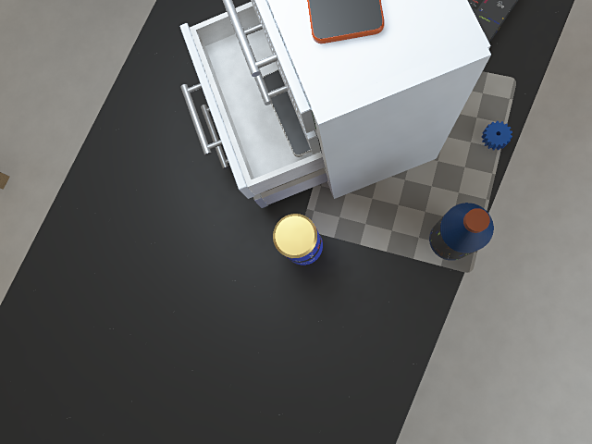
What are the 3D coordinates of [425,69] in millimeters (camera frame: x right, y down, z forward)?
(131, -154, 496)

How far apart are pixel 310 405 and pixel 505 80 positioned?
0.637 m

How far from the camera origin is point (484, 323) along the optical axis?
144.2 cm

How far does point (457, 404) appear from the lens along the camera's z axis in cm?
141.2

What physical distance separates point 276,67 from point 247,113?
0.286ft

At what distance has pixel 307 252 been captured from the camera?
2.331 feet

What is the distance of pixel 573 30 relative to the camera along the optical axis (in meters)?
1.561

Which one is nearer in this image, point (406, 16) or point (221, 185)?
point (406, 16)

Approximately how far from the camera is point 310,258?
765 millimetres

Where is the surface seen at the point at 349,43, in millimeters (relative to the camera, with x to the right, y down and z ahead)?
(56, -187, 512)

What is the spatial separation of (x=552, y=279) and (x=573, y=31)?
79.5cm

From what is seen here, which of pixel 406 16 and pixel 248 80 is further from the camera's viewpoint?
pixel 248 80

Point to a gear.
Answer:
[497,135]

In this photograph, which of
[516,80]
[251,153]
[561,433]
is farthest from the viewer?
[561,433]

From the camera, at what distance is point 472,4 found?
83.7 centimetres

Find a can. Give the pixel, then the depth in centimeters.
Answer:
(298,239), 71.3 centimeters

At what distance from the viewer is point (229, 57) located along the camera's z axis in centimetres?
79.7

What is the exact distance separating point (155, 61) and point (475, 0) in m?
0.586

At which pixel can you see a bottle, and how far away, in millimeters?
[462, 231], 653 millimeters

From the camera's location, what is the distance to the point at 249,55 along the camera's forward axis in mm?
573
